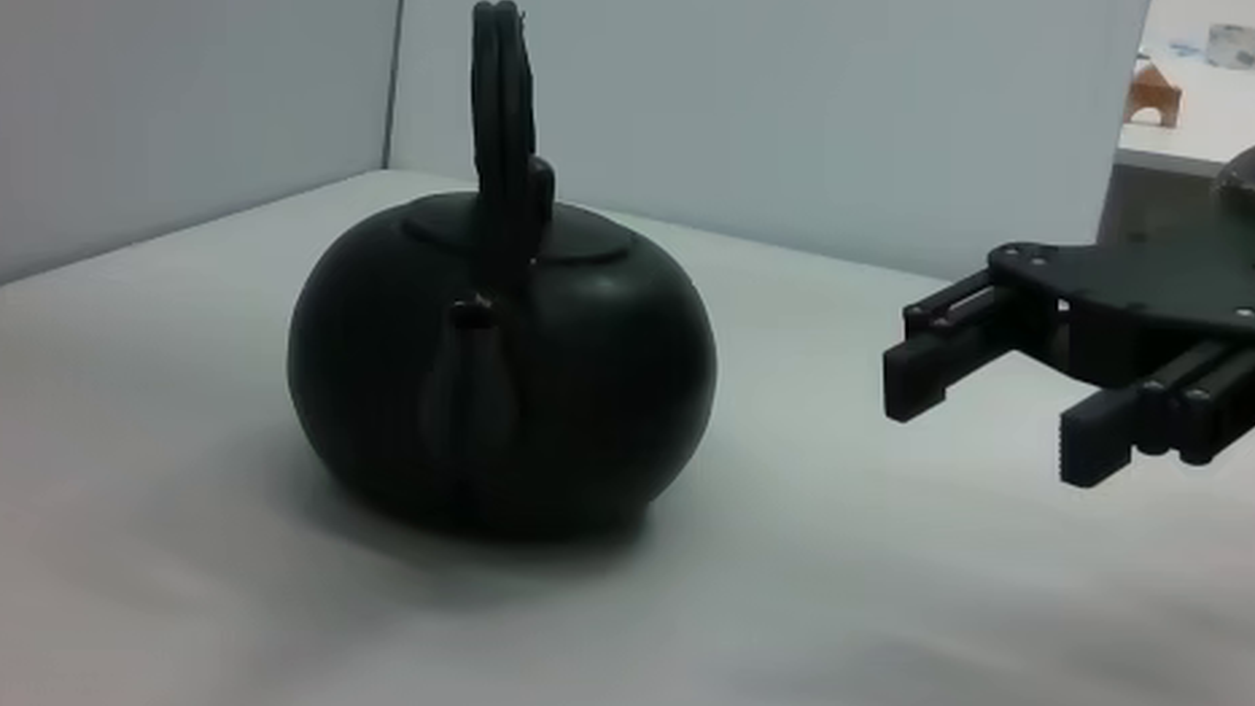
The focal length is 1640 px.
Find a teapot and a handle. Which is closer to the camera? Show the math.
Teapot: pixel (499, 359), depth ≈ 43.0 cm
Handle: pixel (513, 122), depth ≈ 48.0 cm
Depths: 43.0 < 48.0
Closer to the camera: teapot
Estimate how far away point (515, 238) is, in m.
0.478
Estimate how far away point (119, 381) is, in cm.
59.1
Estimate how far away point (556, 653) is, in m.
0.431
